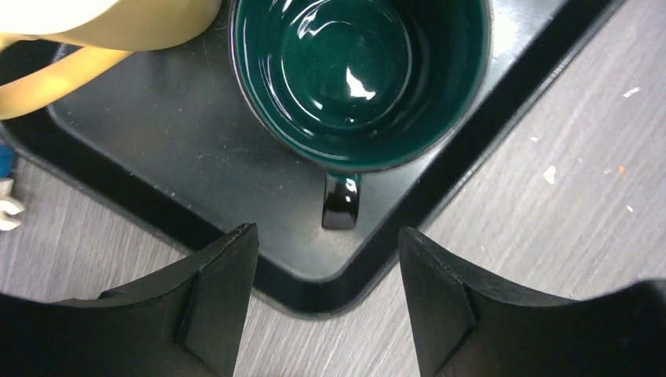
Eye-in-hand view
What's the camera depth reading for the black tray seen at x=181, y=157?
207 mm
Determine whether the dark teal cup seen at x=361, y=78 is within 60 mm of the end-effector fingertips. Reply YES or NO.
NO
Right or left: which way to slide the gripper toward the black tray seen at x=181, y=157?
left
Determine the left-right offset of the cream-yellow cup seen at x=102, y=23 from the fingertips.
left 64 mm
Robot, how far forward along the tool axis is the cream-yellow cup seen at x=102, y=23 from your fingertips?
17 mm
